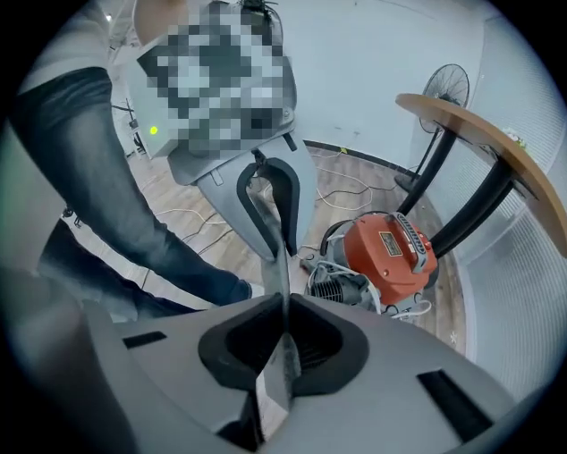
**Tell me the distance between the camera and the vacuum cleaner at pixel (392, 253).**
About 22.7 centimeters.

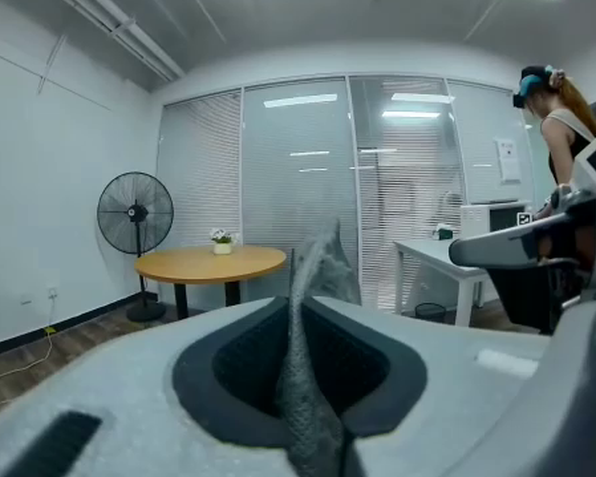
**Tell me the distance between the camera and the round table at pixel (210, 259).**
About 121.5 centimeters.

